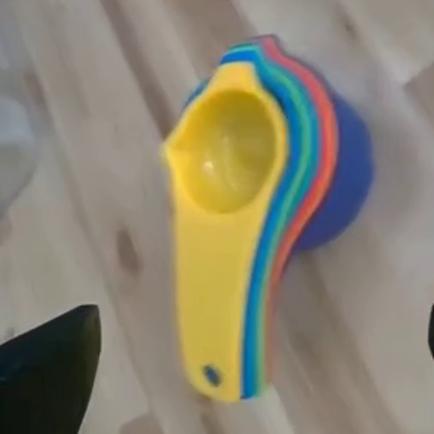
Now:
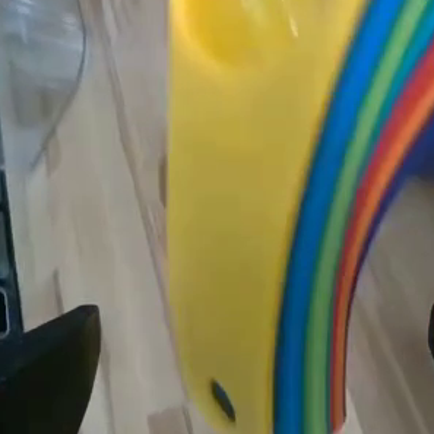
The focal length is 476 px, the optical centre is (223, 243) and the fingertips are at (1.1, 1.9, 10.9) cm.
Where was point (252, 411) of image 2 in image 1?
[230, 375]
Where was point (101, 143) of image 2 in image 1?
[59, 223]
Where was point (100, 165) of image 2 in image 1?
[59, 241]
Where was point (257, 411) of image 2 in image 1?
[232, 375]
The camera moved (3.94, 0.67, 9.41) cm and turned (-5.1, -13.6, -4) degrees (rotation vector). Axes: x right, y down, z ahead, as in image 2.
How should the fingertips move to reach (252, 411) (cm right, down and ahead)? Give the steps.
Same point in image 1: (230, 375)
Lens distortion: small
Corrected for the turn = (230, 375) rotated by (5.1, 13.6, 4) degrees = (336, 338)
Disparity in x = 336 - 252 = 84 px
Pixels from centre = 336 - 223 = 113 px
Depth = (focal length * move right - pixels from centre * move ahead) / disparity = (476 * 3.94 - 113 * 9.41) / 84 = (1875.44 - 1063.33) / 84 = 812.11 / 84 = 9.7 cm
Right of the camera = (x - centre x) * depth / focal length = (252 - 223) * 9.7 / 476 = 0.6 cm
Down from the camera = (y - centre y) * depth / focal length = (411 - 243) * 9.7 / 476 = 3.4 cm
Offset = (right, down, depth) - fingertips = (0.6, 3.4, 9.7) - (1.1, 1.9, 10.9) = (-0.5, 1.5, -1.2) cm
Is that point where the fingertips would close? maybe
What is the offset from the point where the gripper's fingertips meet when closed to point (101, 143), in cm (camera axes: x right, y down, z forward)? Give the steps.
Same point in image 1: (59, 223)
Lens distortion: small
Corrected for the turn = (59, 223) rotated by (5.1, 13.6, 4) degrees = (180, 175)
Disparity in x = 180 - 101 = 79 px
Pixels from centre = 180 - 223 = -43 px
Depth = (focal length * move right - pixels from centre * move ahead) / disparity = (476 * 3.94 - (-43) * 9.41) / 79 = (1875.44 - (-404.63)) / 79 = 2280.07 / 79 = 28.9 cm
Right of the camera = (x - centre x) * depth / focal length = (101 - 223) * 28.9 / 476 = -7.4 cm
Down from the camera = (y - centre y) * depth / focal length = (143 - 243) * 28.9 / 476 = -6.1 cm
Offset = (right, down, depth) - fingertips = (-7.4, -6.1, 28.9) - (1.1, 1.9, 10.9) = (-8.5, -8.0, 18.0) cm
Is that point where the fingertips would close? no
